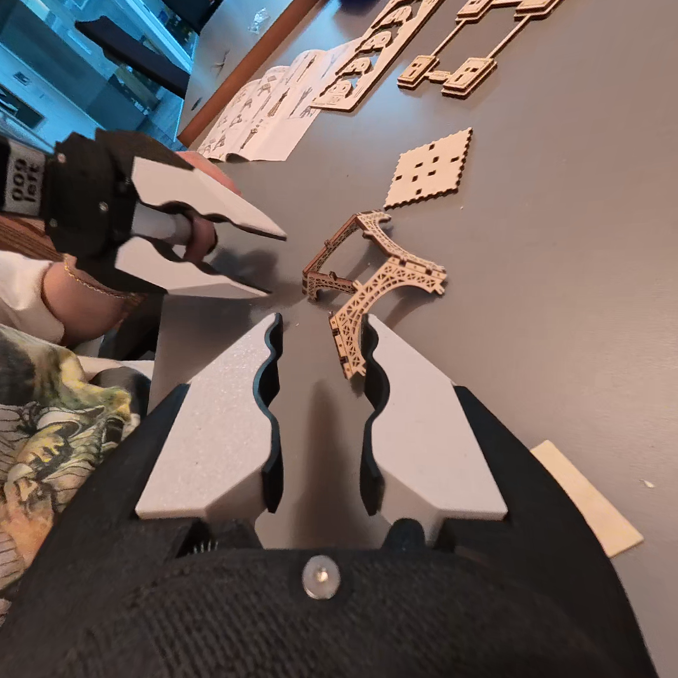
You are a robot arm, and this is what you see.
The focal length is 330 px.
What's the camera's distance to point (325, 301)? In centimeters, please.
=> 21.3 centimeters
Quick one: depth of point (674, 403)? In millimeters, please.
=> 105 millimeters
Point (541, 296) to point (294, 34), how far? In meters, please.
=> 0.625 meters
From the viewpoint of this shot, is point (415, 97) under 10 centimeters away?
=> no
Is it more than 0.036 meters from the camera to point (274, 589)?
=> yes
